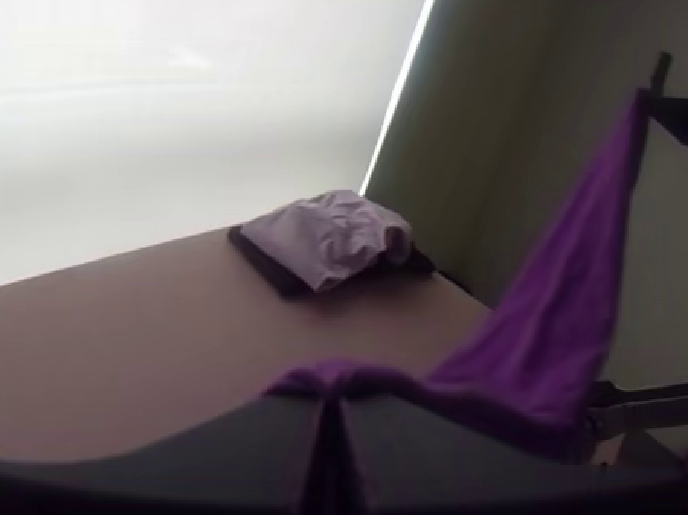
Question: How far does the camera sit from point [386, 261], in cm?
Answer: 94

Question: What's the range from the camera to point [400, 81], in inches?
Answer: 52

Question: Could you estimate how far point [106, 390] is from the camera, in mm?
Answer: 554

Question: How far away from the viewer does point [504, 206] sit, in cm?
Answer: 215

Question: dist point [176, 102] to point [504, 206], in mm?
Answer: 1620

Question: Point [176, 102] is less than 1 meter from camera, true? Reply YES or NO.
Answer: YES.

